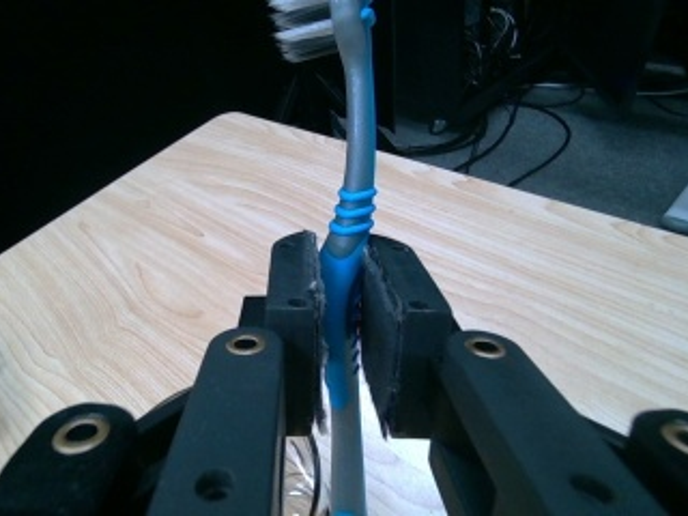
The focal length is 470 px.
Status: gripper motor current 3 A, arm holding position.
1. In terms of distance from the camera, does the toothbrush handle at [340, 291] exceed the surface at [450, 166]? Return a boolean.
False
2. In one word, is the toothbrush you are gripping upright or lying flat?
Upright
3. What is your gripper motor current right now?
My gripper motor current is 3 A.
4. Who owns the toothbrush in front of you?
I can't tell from the photo who owns it.
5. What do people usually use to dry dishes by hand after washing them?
A dish cloth
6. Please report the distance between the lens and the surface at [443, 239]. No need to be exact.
14 inches
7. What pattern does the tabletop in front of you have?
Light wood grain
